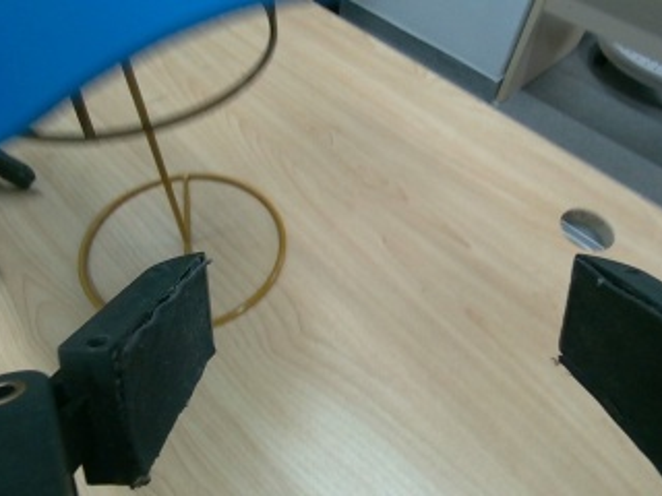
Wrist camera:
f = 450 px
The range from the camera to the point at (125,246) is 36.1 cm.
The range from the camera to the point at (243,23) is 58.5 cm.
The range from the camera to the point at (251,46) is 55.2 cm.
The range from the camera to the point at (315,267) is 36.0 cm.
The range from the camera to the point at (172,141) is 43.7 cm.
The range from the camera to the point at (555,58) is 167.8 cm.
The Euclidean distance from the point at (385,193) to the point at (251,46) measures 28.2 cm.
